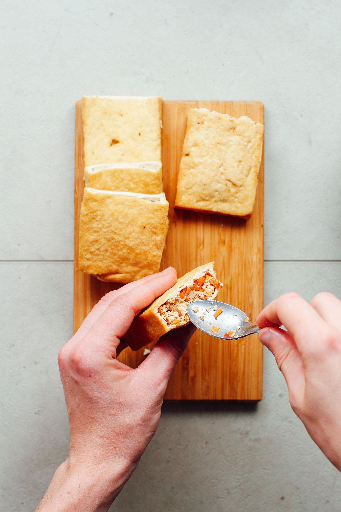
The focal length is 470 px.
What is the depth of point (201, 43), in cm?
47.2
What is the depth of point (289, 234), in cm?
47.3
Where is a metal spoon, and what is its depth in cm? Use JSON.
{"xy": [222, 321], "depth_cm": 37.2}
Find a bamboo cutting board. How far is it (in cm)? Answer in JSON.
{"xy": [190, 253], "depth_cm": 45.2}
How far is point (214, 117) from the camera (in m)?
0.436
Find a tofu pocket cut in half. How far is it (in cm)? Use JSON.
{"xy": [220, 164], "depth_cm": 43.4}
